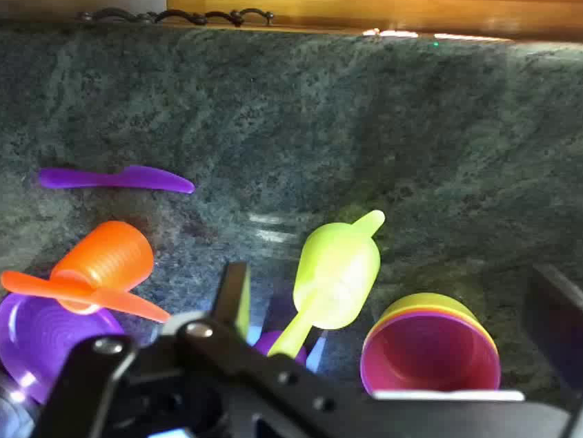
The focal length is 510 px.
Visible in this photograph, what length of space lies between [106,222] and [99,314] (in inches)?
4.27

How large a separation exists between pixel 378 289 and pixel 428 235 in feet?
0.243

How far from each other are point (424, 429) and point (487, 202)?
387 millimetres

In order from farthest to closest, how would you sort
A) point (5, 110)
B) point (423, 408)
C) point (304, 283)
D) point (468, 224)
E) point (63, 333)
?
point (63, 333) → point (5, 110) → point (468, 224) → point (304, 283) → point (423, 408)

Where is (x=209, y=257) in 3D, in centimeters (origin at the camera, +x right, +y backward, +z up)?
(-8.6, -52.7, -4.0)

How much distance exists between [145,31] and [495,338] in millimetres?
434

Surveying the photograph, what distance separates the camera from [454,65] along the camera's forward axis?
40.8cm

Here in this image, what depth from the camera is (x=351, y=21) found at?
0.481 meters

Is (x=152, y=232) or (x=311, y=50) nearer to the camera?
(x=311, y=50)

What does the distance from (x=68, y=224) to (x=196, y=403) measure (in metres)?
0.493

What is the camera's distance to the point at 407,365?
1.643ft

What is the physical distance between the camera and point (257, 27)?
0.469m

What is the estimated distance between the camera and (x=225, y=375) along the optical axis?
0.094 metres

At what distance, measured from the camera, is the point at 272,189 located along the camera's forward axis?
48.3 cm

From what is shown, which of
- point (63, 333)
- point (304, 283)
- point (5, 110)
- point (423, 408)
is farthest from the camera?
point (63, 333)

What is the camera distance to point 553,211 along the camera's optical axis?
431mm

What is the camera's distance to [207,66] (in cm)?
45.6

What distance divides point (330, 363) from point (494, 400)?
46.1 centimetres

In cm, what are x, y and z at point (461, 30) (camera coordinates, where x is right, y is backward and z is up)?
(15.2, -45.9, 16.9)

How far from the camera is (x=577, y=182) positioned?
0.418 meters

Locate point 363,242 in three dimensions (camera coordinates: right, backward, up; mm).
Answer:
(63, -447, -21)

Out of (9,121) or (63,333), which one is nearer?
(9,121)

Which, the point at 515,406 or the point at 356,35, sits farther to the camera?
the point at 356,35
